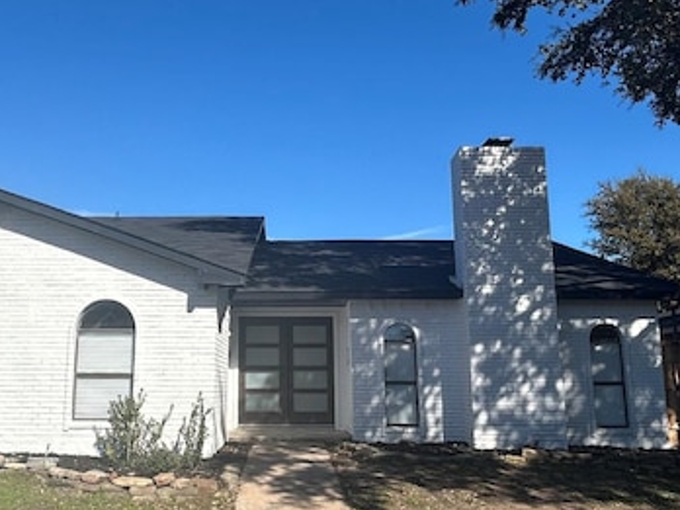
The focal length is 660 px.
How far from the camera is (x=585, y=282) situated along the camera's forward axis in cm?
1437

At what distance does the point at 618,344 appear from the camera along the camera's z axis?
14207mm

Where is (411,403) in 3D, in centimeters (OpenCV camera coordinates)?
(135, 293, 1339)

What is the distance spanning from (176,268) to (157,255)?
1.52 ft

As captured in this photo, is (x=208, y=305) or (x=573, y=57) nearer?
(x=208, y=305)

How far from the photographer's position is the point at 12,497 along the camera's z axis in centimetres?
833

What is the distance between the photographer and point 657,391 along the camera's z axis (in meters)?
14.0

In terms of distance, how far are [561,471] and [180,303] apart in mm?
7118

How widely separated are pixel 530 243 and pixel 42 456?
997cm

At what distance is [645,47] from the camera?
491 inches

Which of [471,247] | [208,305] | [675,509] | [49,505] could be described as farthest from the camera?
[471,247]

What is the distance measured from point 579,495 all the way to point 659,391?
15.8ft

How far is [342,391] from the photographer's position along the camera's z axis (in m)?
14.1

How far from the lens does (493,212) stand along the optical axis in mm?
13819

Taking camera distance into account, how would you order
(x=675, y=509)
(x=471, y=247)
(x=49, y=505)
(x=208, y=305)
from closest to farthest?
(x=49, y=505) → (x=675, y=509) → (x=208, y=305) → (x=471, y=247)

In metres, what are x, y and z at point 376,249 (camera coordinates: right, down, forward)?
(0.85, -0.15, 16.93)

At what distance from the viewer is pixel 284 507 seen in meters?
8.73

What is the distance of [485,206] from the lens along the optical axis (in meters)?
13.8

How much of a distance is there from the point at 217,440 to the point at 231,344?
9.65 ft

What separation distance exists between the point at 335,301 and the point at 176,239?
3913 millimetres

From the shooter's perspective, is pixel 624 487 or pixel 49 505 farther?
pixel 624 487

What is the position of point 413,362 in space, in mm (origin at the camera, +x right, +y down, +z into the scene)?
(1409, 2141, 13516)

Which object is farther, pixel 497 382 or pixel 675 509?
pixel 497 382
